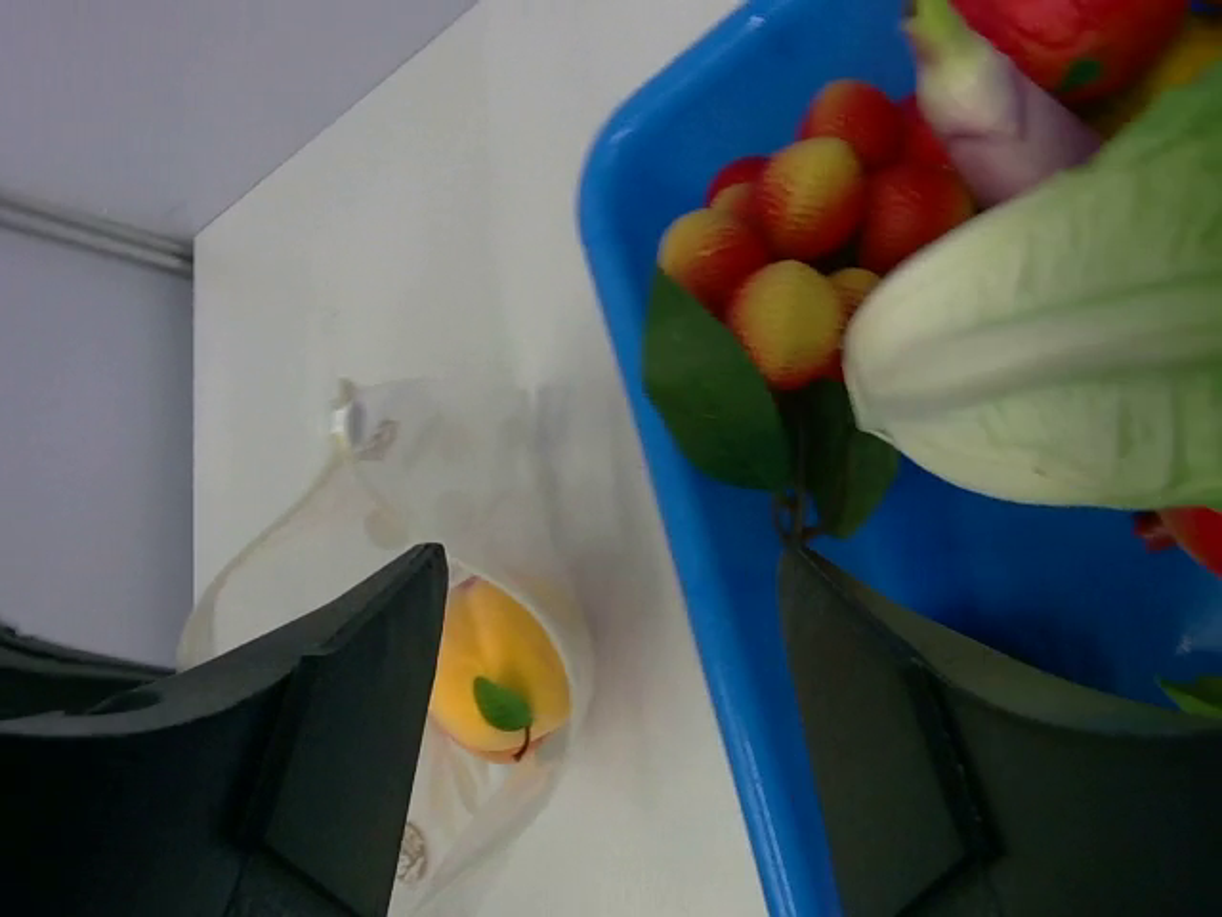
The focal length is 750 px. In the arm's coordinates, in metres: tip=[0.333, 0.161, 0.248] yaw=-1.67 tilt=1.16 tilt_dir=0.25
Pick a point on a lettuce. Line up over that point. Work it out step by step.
Lettuce: pixel (1041, 363)
Spot straight below the gripper: (936, 576)
Error right in the image ≈ 0.066 m
Error up in the image ≈ 0.051 m
Image right, in the arm's axes = (cos(yaw), sin(yaw)) = (cos(-1.67), sin(-1.67)) = (-0.099, -0.995)
Image up, in the arm's axes = (-sin(yaw), cos(yaw)) = (0.995, -0.099)
Move = error right × image right + error up × image up = 0.066 × (-0.099, -0.995) + 0.051 × (0.995, -0.099) = (0.044, -0.071) m
New position = tip + move = (0.333, 0.161) + (0.044, -0.071) = (0.377, 0.090) m
Distance to move = √(0.044² + (-0.071)²) = 0.084 m
Lined up already (within 0.02 m)? 0.084 ≥ 0.02, so no
